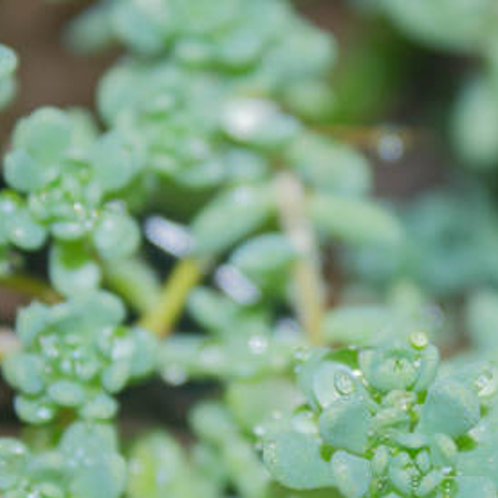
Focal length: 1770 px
the thin stem located at (305, 255) observed depth - 16.0 cm
nearest to cam (the rosette of leaves located at (412, 497)|the plump leaf located at (354, 221)) - The rosette of leaves
